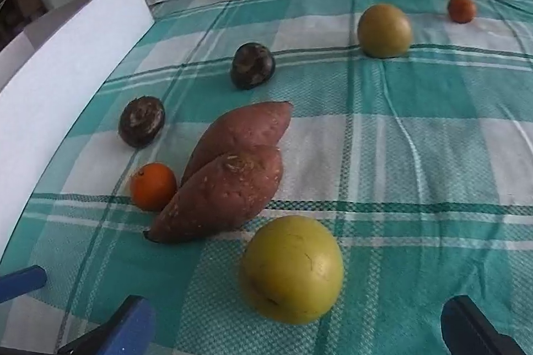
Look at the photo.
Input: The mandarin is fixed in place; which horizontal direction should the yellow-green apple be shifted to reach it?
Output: Left.
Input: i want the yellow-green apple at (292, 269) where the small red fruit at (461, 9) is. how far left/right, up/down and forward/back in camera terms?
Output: 17.3 centimeters right, 22.8 centimeters up and 14.9 centimeters forward.
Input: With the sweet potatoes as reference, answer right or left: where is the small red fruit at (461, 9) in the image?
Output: Right.
